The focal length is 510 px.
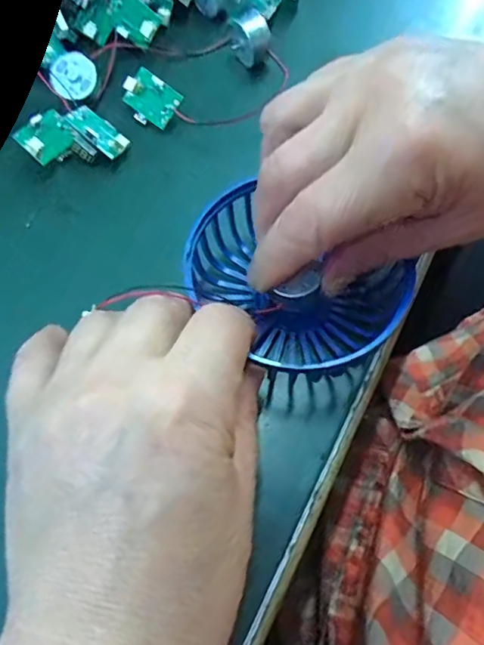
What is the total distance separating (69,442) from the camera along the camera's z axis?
13.9cm

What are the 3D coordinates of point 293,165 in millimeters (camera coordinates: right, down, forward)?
(18, -54, 177)

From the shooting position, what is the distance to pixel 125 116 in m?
0.278

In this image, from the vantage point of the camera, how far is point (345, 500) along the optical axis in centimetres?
33.8

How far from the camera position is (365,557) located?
0.954ft

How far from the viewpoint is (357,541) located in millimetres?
306

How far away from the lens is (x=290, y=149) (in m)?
0.178

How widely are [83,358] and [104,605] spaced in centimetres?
6.8

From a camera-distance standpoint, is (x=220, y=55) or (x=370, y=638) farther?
(x=220, y=55)

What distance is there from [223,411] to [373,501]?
210 mm

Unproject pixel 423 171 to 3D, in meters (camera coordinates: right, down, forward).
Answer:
(0.054, -0.045, 0.154)

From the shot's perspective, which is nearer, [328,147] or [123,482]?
[123,482]

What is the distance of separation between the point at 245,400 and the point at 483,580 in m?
0.125

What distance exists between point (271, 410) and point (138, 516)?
0.102 meters

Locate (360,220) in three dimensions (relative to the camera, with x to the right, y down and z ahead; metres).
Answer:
(0.038, -0.033, 0.167)

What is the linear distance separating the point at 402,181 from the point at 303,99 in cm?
5.2

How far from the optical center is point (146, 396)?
0.450ft

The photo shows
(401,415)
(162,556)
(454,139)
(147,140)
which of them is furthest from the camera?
(401,415)

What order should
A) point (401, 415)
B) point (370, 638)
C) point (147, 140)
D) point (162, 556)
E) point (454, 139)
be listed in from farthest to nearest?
point (401, 415) > point (147, 140) > point (370, 638) > point (454, 139) > point (162, 556)

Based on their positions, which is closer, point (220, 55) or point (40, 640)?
point (40, 640)

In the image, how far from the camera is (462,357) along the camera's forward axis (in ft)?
1.142

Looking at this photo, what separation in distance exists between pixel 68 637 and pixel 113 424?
53 millimetres

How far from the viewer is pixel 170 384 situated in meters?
0.141
